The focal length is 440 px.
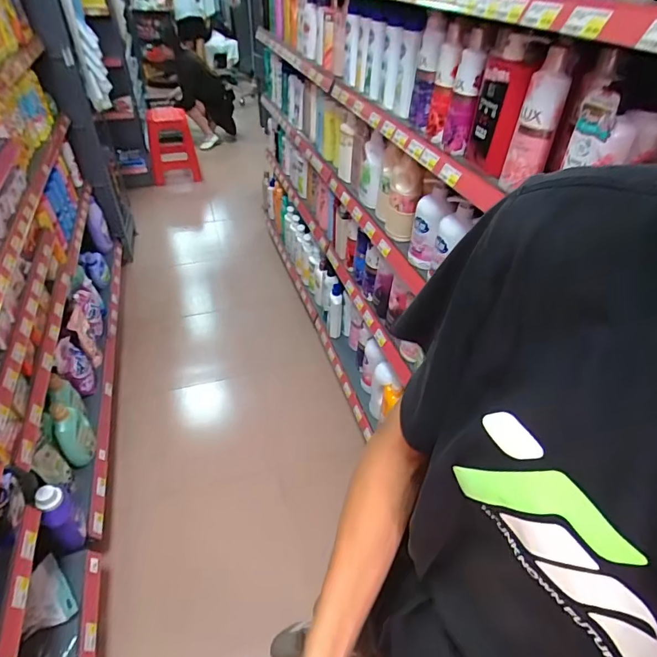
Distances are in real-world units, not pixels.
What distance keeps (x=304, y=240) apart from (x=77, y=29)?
142.9cm

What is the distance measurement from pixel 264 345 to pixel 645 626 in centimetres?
195.1

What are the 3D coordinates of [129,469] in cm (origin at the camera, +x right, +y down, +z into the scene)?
(-72.0, 51.0, 160.2)

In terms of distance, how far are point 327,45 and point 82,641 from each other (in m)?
1.825

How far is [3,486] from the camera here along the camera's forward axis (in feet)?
3.198

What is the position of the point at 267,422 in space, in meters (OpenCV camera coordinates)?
(-0.286, 0.443, 2.095)

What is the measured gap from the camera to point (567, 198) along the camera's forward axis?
0.231 metres

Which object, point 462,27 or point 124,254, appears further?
point 124,254

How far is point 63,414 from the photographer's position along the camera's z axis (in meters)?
1.357

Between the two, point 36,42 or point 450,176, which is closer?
point 450,176

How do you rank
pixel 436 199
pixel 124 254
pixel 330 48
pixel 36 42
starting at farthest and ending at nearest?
pixel 124 254 → pixel 36 42 → pixel 330 48 → pixel 436 199

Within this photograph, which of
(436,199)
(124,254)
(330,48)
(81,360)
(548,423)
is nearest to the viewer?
(548,423)

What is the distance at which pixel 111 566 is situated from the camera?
133.0cm

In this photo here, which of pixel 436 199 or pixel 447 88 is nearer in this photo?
pixel 447 88

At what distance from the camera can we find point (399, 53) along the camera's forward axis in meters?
1.045

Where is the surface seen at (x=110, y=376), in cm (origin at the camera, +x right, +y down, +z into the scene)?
(-86.2, 19.2, 175.7)

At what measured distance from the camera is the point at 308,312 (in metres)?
2.219

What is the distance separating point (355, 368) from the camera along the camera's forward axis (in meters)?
1.792

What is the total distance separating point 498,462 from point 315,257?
183.0cm

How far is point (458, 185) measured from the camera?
0.841 m

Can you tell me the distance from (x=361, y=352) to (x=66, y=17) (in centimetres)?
200.0

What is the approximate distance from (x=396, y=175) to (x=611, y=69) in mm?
559

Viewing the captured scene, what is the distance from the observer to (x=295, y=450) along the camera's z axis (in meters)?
2.117
